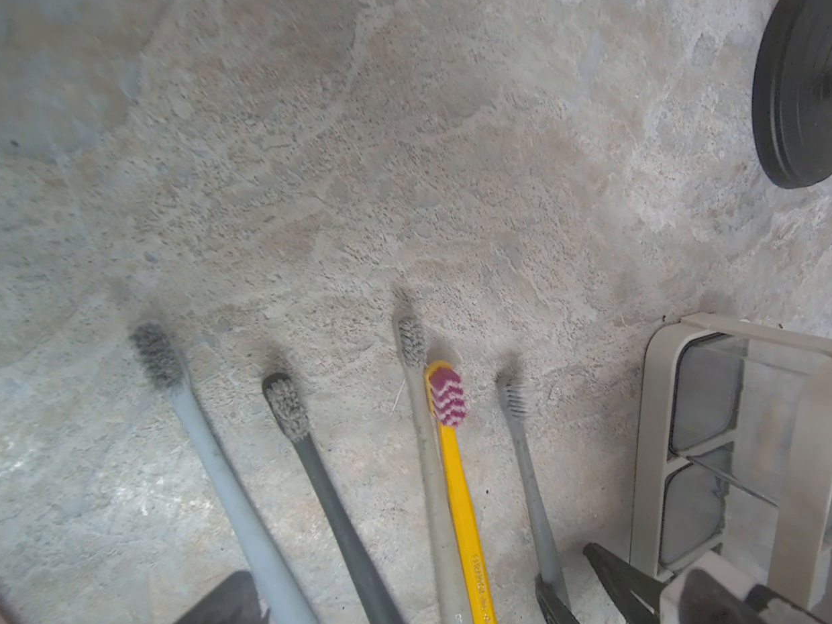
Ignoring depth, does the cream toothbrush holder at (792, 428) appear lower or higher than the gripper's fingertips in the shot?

higher

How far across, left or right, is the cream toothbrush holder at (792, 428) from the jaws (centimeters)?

right: 14.2cm

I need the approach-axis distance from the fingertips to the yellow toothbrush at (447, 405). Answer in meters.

0.085m

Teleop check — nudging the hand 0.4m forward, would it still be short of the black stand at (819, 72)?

no

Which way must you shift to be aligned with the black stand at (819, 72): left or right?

right

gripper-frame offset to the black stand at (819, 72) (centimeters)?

right: 20.4cm, up: 9.5cm, forward: 23.6cm

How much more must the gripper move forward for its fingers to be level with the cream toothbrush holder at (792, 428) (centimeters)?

9.7cm

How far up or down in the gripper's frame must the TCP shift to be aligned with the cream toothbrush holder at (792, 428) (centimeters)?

down: 3.9cm

